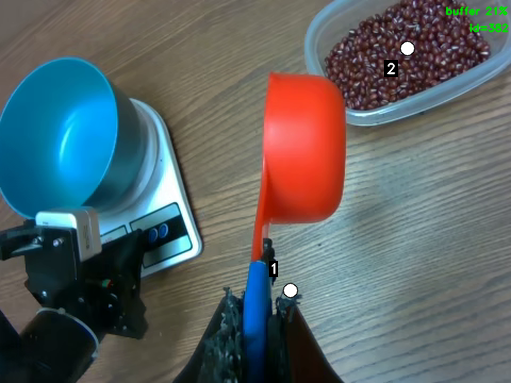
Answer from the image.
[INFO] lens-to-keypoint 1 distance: 34.8 cm.
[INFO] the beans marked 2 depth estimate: 29.4 cm.
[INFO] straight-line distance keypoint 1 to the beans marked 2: 25.1 cm.
